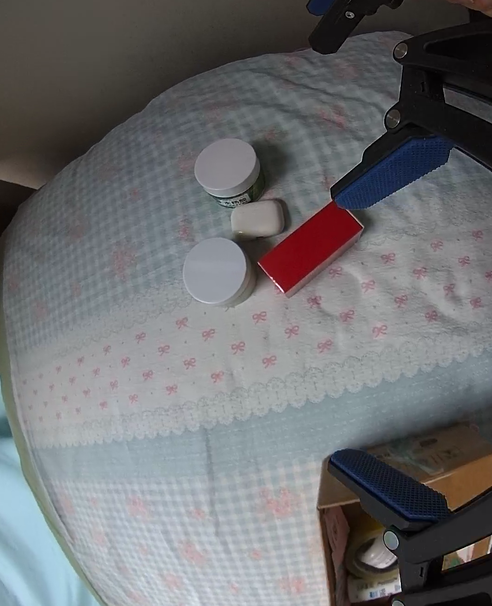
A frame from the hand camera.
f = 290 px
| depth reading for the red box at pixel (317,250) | 0.26 metres. |
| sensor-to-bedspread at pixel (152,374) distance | 0.33 metres. |
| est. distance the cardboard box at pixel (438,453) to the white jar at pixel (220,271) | 0.28 metres. |
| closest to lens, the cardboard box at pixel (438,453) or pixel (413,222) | The cardboard box at pixel (438,453). |
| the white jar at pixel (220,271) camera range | 0.28 metres. |
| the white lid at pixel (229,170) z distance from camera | 0.28 metres. |
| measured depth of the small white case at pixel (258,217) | 0.30 metres. |
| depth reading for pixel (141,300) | 0.35 metres. |
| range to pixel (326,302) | 0.30 metres. |
